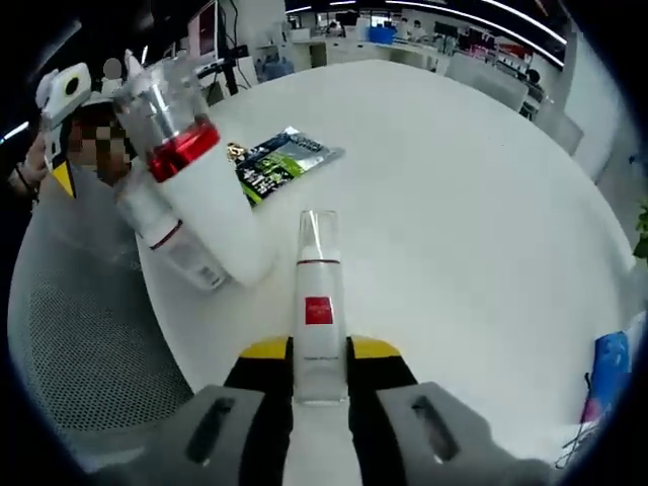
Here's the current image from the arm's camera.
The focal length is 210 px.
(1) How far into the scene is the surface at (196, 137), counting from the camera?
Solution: About 2.8 inches.
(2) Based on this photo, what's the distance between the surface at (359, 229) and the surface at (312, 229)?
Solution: About 2.9 inches.
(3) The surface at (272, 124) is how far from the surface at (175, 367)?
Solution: About 15.1 inches.
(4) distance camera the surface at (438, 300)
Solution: About 5.9 inches.
